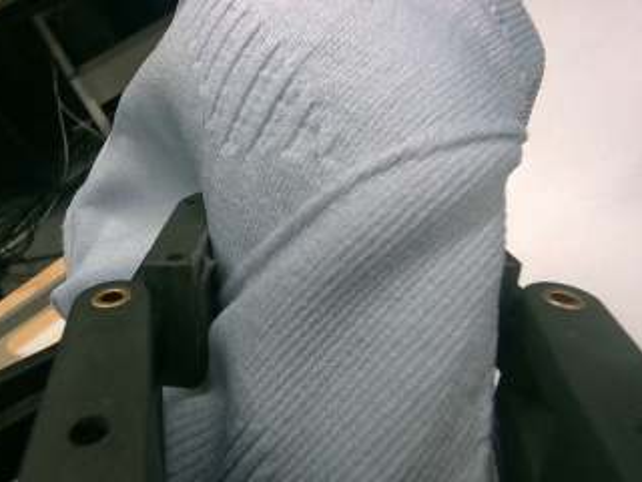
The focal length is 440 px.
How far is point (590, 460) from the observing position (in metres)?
0.054

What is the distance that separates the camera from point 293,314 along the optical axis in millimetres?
69

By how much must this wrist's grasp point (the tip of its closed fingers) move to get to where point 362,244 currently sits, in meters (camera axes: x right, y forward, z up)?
(0.006, -0.045, 0.002)

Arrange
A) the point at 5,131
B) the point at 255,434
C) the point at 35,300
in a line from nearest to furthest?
the point at 255,434 < the point at 35,300 < the point at 5,131

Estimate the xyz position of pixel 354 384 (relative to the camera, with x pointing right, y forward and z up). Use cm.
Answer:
(0.5, 6.7, -2.2)

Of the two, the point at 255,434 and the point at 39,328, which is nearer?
the point at 255,434

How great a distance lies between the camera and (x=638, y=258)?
303 mm

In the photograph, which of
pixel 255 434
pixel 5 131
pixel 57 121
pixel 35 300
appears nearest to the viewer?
pixel 255 434

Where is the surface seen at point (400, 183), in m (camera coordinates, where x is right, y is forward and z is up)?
(0.012, 0.068, 0.009)

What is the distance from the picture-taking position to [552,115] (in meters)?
0.406

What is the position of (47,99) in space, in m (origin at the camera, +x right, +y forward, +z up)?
(-0.950, 1.426, 0.492)

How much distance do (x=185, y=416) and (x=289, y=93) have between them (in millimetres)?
59

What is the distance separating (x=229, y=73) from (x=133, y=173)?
0.154ft

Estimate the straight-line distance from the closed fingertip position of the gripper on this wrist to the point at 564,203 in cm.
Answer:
29.4

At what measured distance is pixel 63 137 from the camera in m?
1.505

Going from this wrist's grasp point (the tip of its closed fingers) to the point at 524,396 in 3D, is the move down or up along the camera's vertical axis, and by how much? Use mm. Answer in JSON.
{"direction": "down", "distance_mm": 25}

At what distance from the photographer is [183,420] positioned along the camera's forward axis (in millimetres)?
74

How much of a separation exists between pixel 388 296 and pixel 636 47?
0.517 meters

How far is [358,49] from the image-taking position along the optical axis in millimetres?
75

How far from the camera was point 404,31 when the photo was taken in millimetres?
76

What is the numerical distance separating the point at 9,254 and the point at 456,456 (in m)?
1.791

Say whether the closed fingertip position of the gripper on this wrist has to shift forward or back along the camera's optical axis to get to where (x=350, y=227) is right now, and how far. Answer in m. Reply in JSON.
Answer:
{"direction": "back", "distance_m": 0.044}

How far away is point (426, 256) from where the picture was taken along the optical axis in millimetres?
70

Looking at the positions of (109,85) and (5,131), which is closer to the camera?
(5,131)

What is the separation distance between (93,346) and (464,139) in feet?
0.213

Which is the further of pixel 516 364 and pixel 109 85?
pixel 109 85
